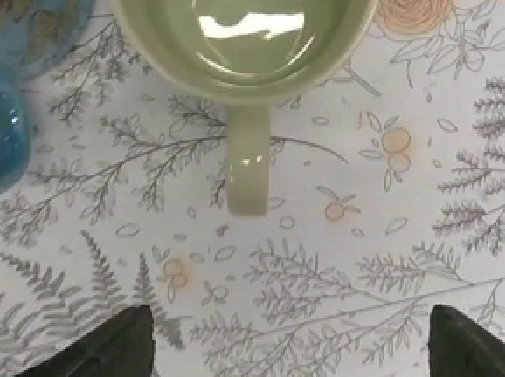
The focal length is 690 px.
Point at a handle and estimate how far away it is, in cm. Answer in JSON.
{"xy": [247, 121], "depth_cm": 22.9}
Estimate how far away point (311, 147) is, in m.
0.31
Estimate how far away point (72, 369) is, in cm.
10.4
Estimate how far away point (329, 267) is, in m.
0.32
